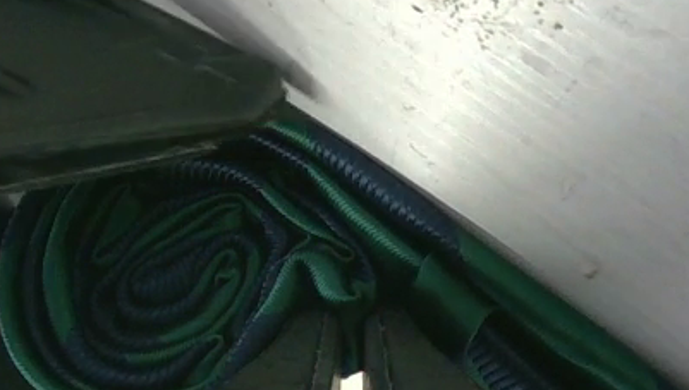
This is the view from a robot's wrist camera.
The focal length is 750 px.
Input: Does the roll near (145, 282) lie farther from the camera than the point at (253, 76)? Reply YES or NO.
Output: YES
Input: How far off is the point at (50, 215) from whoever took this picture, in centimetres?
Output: 14.9 cm
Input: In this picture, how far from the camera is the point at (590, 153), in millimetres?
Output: 84 mm
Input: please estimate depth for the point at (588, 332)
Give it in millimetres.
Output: 108 mm
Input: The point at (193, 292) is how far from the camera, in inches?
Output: 5.6 in
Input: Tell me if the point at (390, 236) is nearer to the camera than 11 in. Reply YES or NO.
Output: YES
